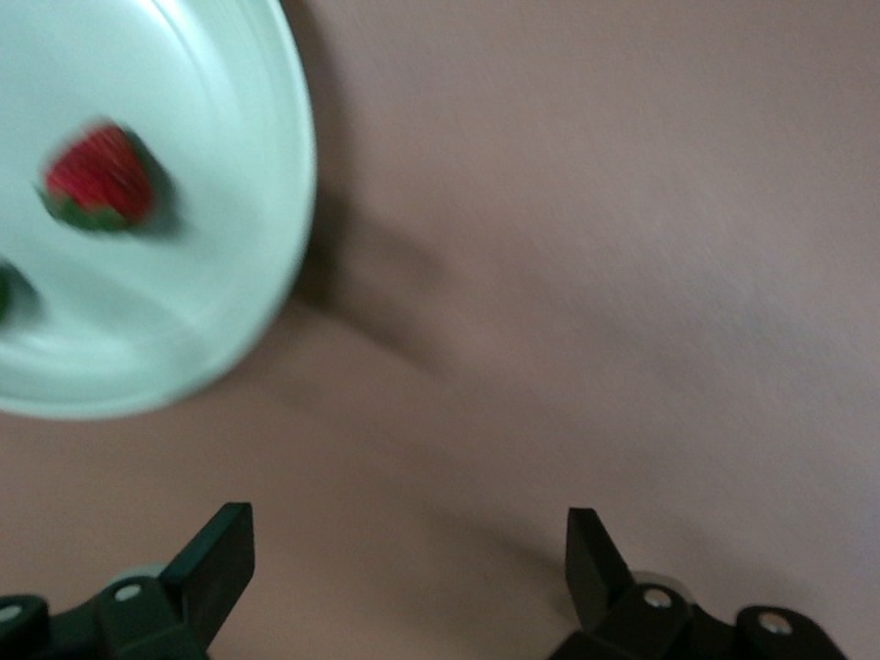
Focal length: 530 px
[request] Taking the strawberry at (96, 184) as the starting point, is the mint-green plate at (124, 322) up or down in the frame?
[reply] Down.
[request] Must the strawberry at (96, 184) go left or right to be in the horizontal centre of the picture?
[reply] Right.
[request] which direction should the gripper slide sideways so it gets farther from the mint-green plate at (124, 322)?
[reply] Right.
